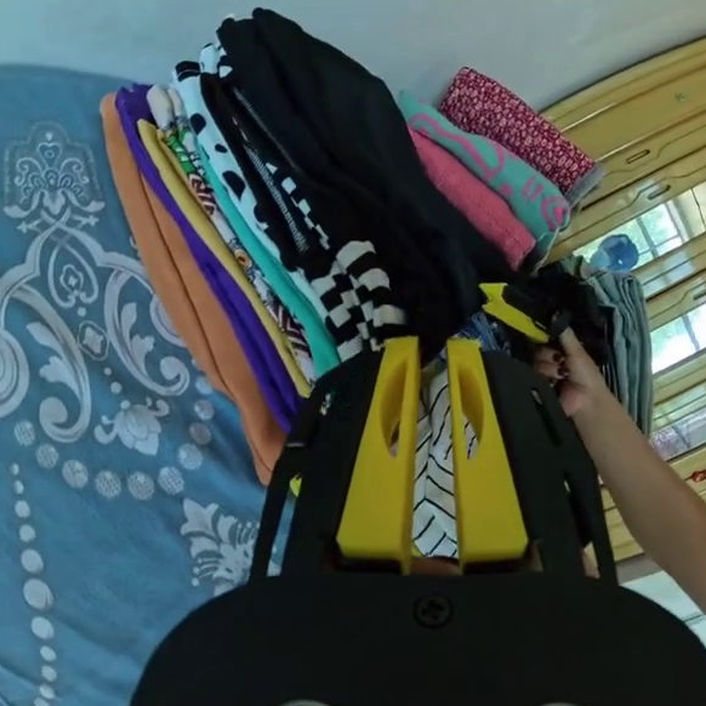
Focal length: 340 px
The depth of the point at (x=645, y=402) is 0.64 meters.
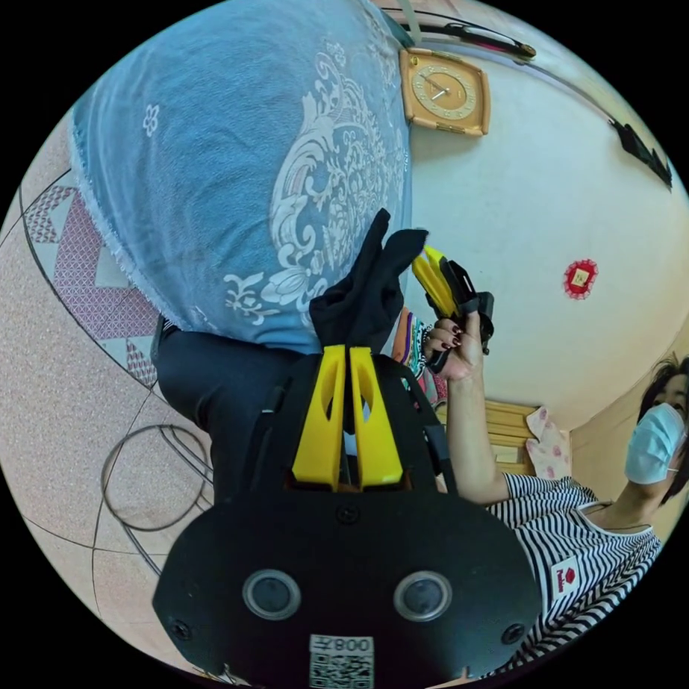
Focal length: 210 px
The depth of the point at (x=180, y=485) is 0.73 meters.
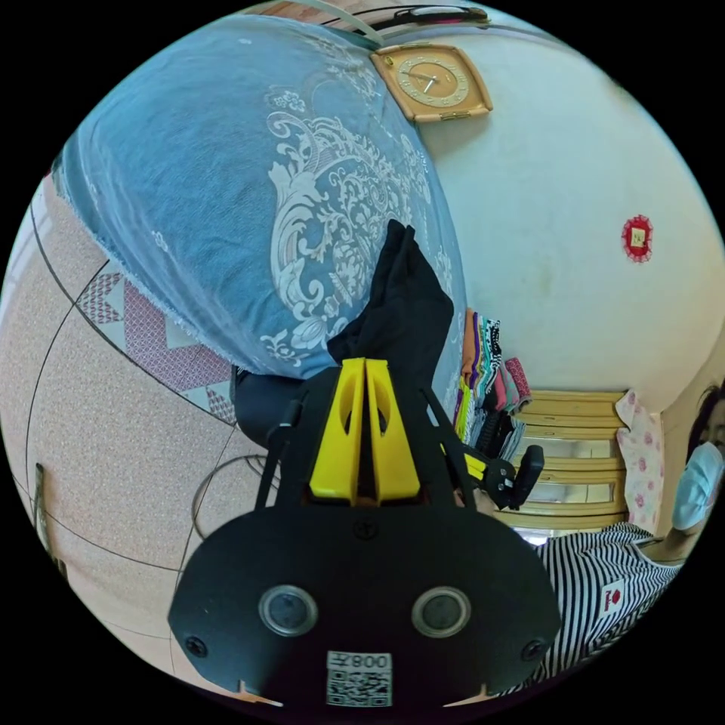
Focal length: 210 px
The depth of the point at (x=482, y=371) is 1.35 meters.
